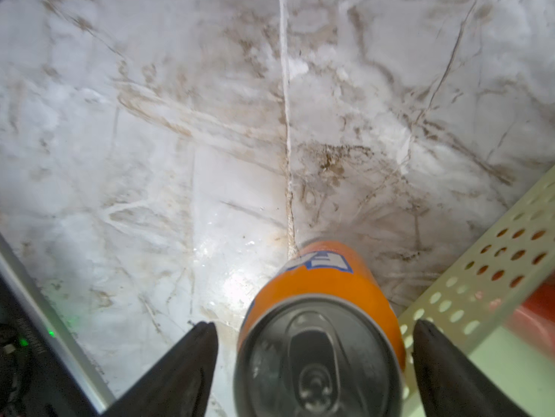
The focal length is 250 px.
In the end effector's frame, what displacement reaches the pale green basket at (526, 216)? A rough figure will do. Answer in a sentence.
The pale green basket at (526, 216) is 5 in to the right, 0 in up and 3 in forward.
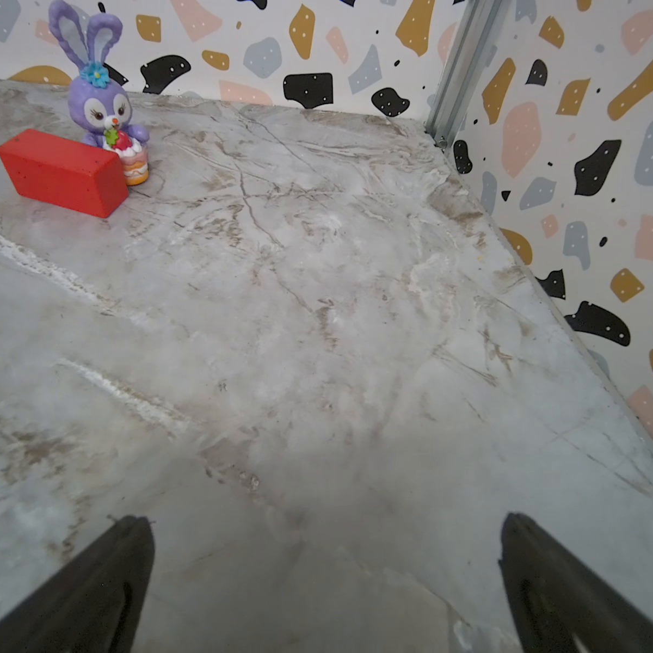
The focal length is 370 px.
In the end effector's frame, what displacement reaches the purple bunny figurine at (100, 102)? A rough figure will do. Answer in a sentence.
The purple bunny figurine at (100, 102) is 6 in to the left, 4 in up and 8 in forward.
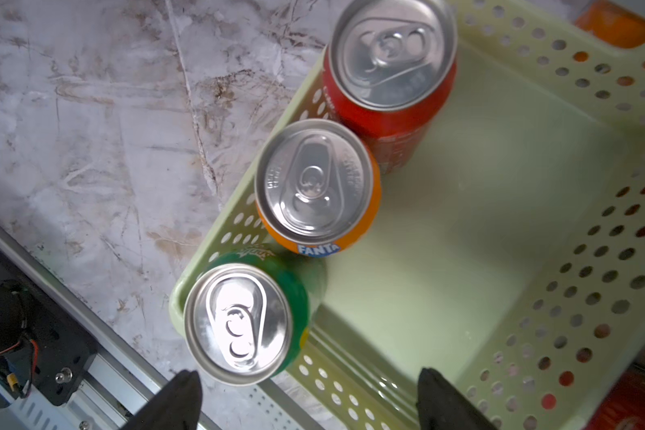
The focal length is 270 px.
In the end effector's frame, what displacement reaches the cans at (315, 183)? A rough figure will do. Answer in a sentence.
The cans at (315, 183) are 0 in to the right, 2 in up and 2 in forward.
